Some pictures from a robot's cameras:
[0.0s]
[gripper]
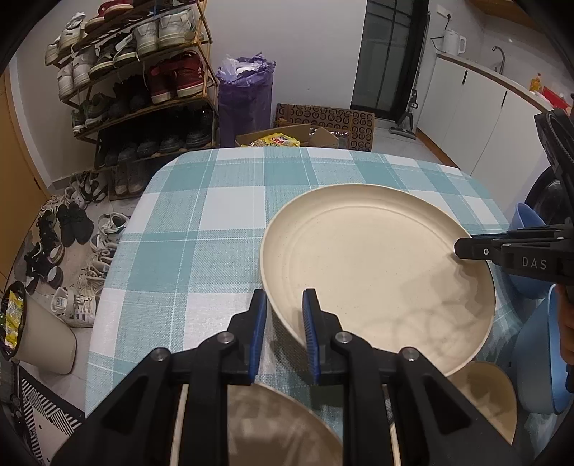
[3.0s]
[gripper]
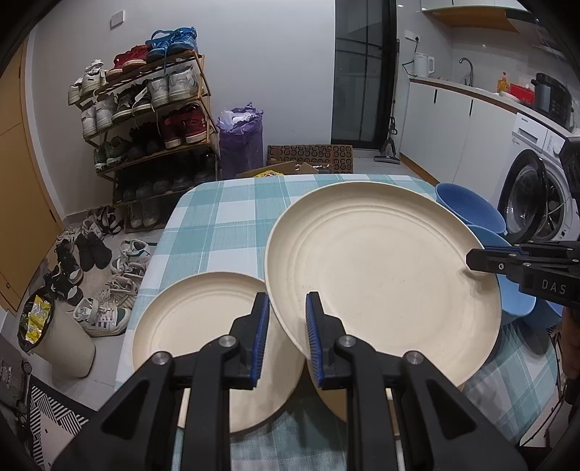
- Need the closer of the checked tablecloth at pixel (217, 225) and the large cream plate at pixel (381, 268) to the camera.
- the large cream plate
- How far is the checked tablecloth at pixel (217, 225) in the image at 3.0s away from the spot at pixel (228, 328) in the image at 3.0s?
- 21.8 centimetres
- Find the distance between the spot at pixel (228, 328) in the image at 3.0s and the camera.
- 24.0 centimetres
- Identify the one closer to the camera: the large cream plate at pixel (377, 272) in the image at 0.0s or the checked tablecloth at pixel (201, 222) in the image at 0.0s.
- the large cream plate
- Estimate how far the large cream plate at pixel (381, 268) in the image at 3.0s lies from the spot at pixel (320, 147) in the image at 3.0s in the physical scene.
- 114.6 centimetres
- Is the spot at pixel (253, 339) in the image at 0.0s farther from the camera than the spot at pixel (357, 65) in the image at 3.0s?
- no
